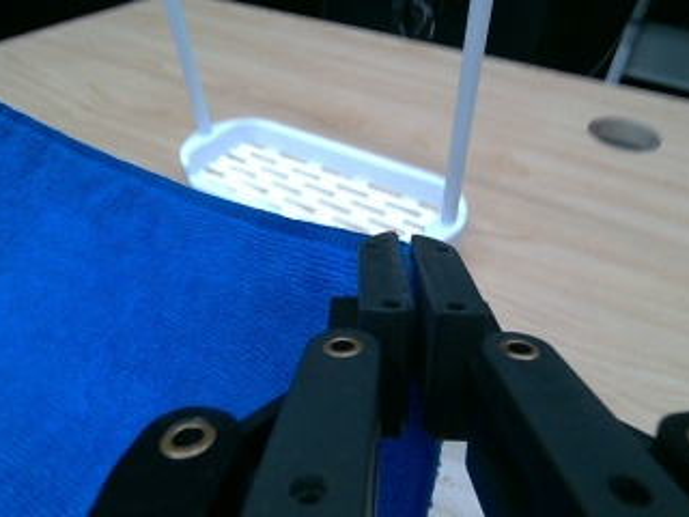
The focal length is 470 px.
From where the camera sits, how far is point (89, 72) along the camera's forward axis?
0.414 m

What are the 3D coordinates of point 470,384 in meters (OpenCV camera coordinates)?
(0.020, 0.020, 0.074)

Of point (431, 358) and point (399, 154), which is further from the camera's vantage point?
point (399, 154)

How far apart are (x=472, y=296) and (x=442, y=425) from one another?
23 mm

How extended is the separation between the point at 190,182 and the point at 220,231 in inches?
3.54

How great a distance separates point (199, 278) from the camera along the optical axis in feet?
0.585

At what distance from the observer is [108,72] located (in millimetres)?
414

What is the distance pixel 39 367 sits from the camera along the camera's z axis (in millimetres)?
175

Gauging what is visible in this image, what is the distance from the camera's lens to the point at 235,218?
182 millimetres

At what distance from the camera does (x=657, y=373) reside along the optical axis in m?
0.184

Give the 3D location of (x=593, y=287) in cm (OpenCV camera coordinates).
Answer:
(12.0, 1.4, 21.9)

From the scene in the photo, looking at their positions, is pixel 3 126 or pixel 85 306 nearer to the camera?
pixel 85 306

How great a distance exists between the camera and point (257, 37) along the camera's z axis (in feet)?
1.556

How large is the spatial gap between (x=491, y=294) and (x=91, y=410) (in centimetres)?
17.0

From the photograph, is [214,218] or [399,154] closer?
[214,218]

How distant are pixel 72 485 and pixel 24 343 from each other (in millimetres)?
63

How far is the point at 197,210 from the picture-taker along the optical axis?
19.0 centimetres
